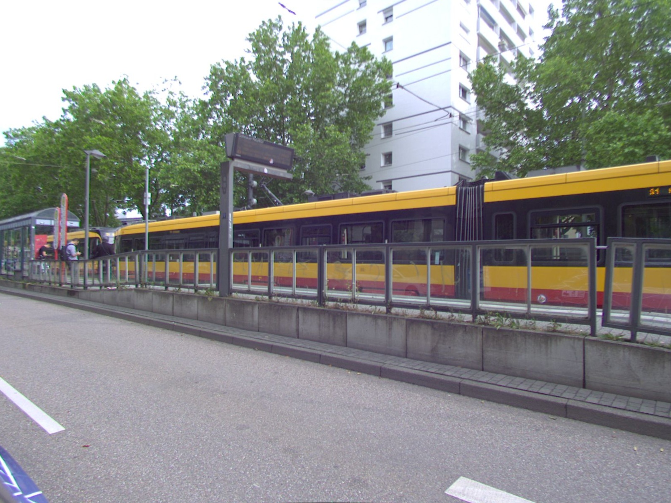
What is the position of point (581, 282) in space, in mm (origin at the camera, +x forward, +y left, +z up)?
(9257, -5411, -672)

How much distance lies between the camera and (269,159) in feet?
29.5

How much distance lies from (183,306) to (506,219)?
9301mm

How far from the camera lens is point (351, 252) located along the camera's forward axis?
6.11 metres

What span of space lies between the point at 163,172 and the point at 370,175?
19.2m

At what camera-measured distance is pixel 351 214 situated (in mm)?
13584

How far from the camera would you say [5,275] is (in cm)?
1998

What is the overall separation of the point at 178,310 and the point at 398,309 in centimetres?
550

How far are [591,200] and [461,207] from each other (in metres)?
3.03

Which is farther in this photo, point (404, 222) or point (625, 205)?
point (404, 222)

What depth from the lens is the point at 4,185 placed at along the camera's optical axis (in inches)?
2088

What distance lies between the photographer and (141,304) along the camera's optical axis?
401 inches

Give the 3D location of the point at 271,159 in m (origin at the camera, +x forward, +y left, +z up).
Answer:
(9.01, 1.37, 1.92)

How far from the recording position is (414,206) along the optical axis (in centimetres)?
1205

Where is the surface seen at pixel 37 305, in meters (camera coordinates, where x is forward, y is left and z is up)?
(13.14, 9.42, -1.67)

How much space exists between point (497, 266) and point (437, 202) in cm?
235

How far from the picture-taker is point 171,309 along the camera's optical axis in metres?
9.28

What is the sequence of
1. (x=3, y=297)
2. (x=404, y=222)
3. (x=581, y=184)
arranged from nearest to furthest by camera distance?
(x=581, y=184), (x=404, y=222), (x=3, y=297)

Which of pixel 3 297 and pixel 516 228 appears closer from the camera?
pixel 516 228

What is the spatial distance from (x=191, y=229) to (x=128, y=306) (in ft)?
31.5

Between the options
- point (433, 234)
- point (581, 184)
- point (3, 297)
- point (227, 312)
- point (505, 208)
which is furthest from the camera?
point (3, 297)

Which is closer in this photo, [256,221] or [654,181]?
[654,181]

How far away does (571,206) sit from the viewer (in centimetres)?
944
